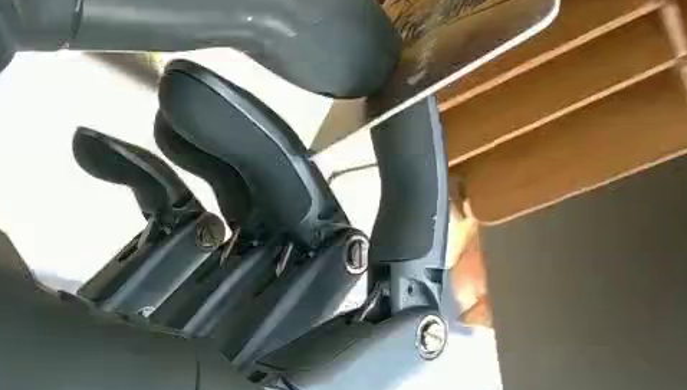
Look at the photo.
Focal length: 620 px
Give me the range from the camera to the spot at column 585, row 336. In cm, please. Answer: 27.8 cm
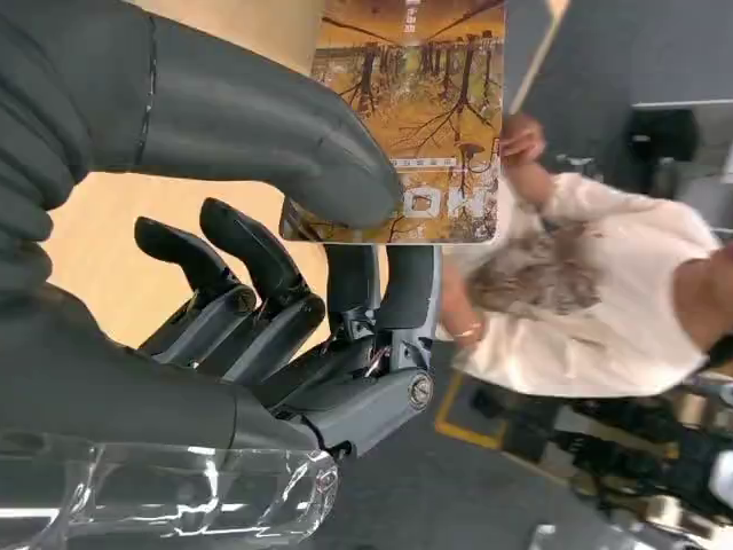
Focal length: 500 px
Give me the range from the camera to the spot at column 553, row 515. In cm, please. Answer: 266.6 cm
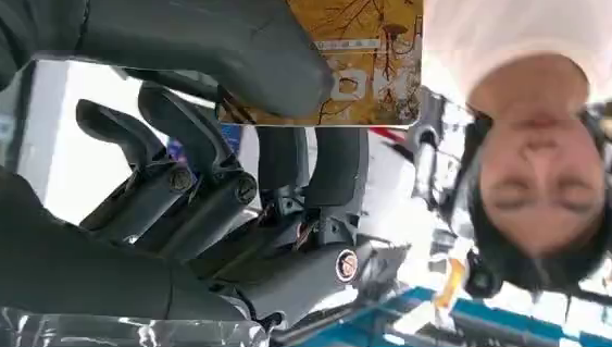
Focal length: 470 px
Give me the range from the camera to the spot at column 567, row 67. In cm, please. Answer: 59.6 cm
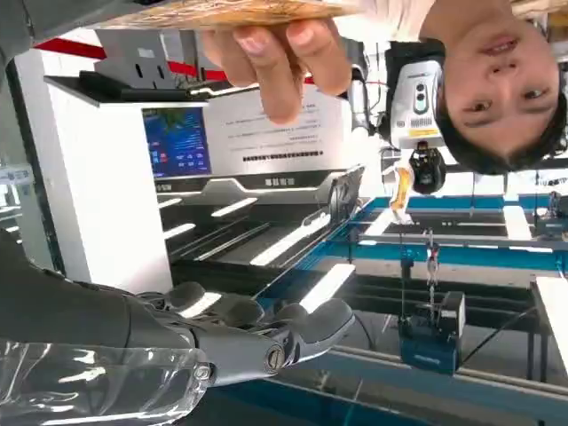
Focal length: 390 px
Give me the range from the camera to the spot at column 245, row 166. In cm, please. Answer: 734.8 cm
